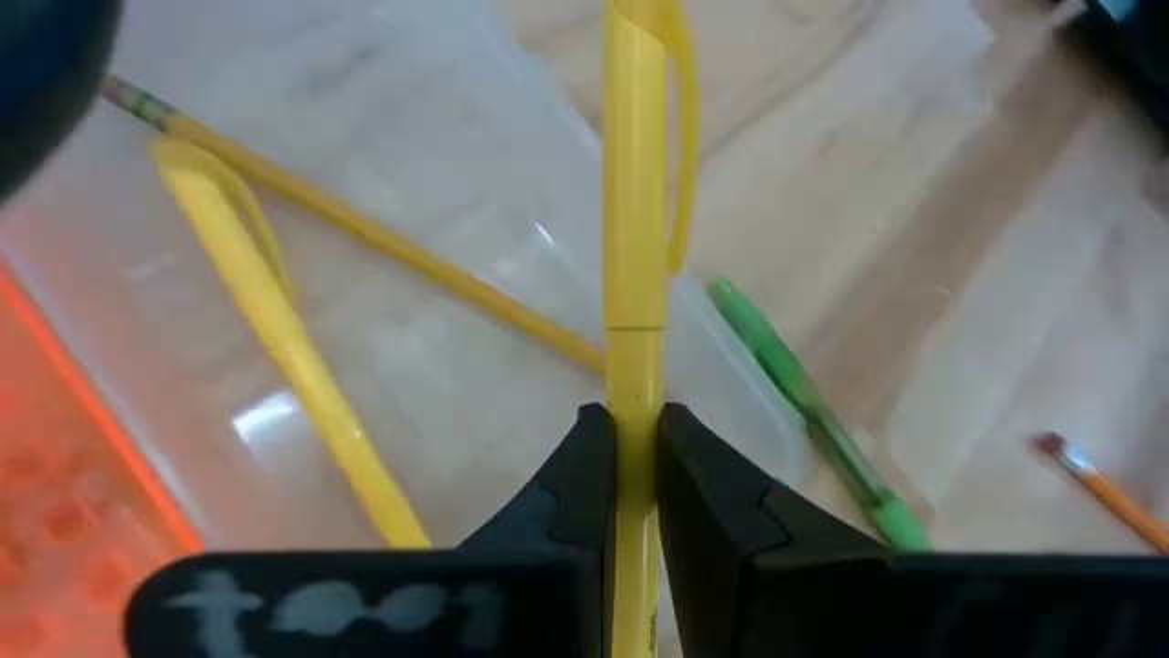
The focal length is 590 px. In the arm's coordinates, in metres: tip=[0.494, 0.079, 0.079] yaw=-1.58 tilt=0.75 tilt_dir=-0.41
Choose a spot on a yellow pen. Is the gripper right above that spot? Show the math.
Yellow pen: at (634, 220)
Spot straight below the gripper: (537, 477)
Gap right in the picture ≈ -0.011 m (measured in the arm's xy plane; from this camera angle, the point appears right of the landing spot)
Gap up in the picture ≈ 0.032 m
Picture right, in the arm's axes = (cos(yaw), sin(yaw)) = (cos(-1.58), sin(-1.58)) = (-0.009, -1.000)
Picture up, in the arm's axes = (-sin(yaw), cos(yaw)) = (1.000, -0.009)
Move = gap right × picture right + gap up × picture up = -0.011 × (-0.009, -1.000) + 0.032 × (1.000, -0.009) = (0.032, 0.011) m
Target = tip + move = (0.494, 0.079) + (0.032, 0.011) = (0.526, 0.090) m
Distance to move = √(0.032² + 0.011²) = 0.034 m
Lined up (within 0.02 m)? 0.034 ≥ 0.02, so no
